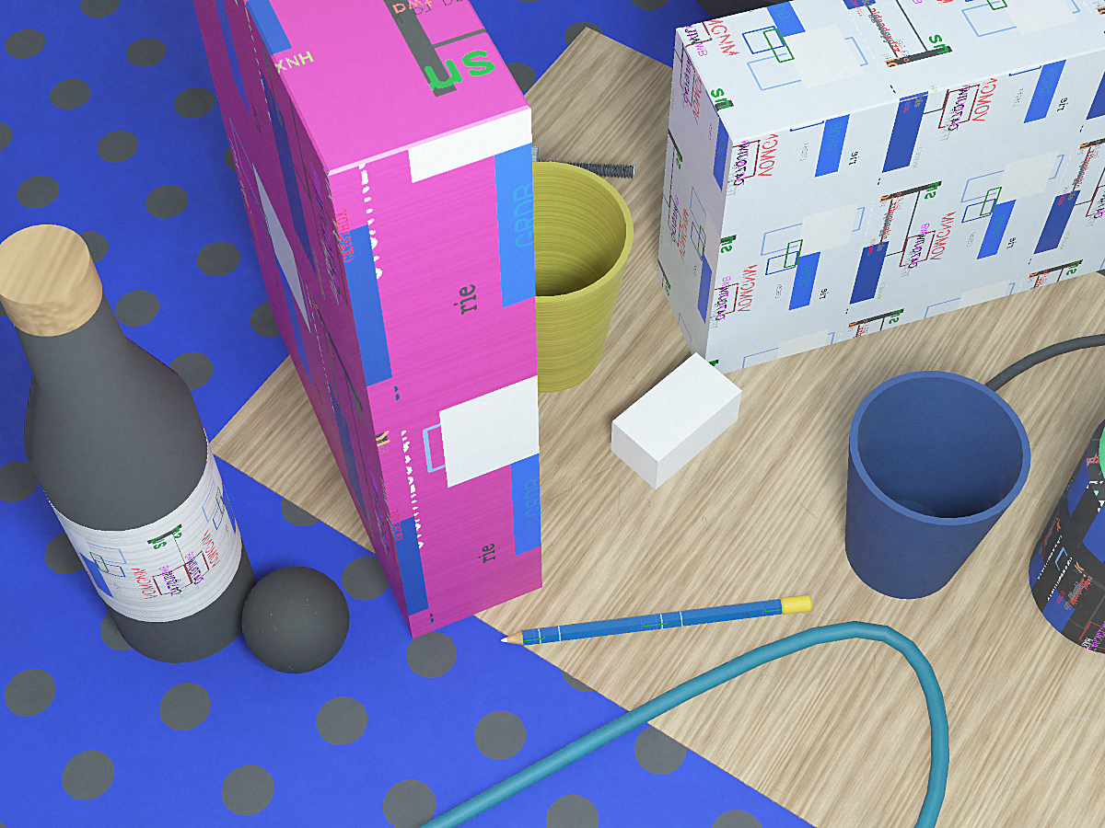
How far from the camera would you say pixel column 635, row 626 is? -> About 68.9 cm.
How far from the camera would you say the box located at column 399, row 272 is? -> About 49.0 cm.
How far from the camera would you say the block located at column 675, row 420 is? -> About 72.0 cm.
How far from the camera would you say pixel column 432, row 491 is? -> About 60.1 cm.
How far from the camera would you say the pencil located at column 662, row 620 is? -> About 69.0 cm.
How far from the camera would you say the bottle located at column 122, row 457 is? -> About 56.4 cm.
